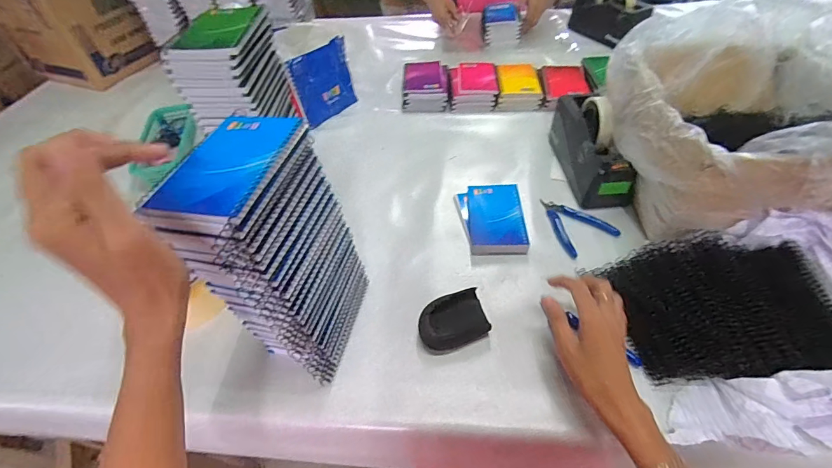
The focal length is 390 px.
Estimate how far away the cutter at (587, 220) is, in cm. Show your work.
Opposite edges: (542, 200), (573, 259)
Actual span parallel to the image plane ≈ 10.4 cm
Span in the image = √((573 − 542)² + (259 − 200)²) = 67 px
Distance from the camera = focal length × actual span ÷ span in the image = 390 × 10.4 ÷ 67 = 60.5 cm
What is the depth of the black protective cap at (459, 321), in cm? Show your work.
Opposite edges: (419, 336), (483, 310)
Actual span parallel to the image plane ≈ 8.8 cm
Span in the image = √((483 − 419)² + (336 − 310)²) = 69 px
Distance from the camera = focal length × actual span ÷ span in the image = 390 × 8.8 ÷ 69 = 49.7 cm
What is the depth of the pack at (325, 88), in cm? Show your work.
Opposite edges: (313, 50), (337, 115)
Actual span parallel to the image plane ≈ 14.2 cm
Span in the image = √((337 − 313)² + (115 − 50)²) = 69 px
Distance from the camera = focal length × actual span ÷ span in the image = 390 × 14.2 ÷ 69 = 80.3 cm
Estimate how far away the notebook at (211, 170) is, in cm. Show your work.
Opposite edges: (285, 118), (175, 230)
Actual span parallel to the image plane ≈ 13.1 cm
Span in the image = √((285 − 175)² + (230 − 118)²) = 157 px
Distance from the camera = focal length × actual span ÷ span in the image = 390 × 13.1 ÷ 157 = 32.5 cm
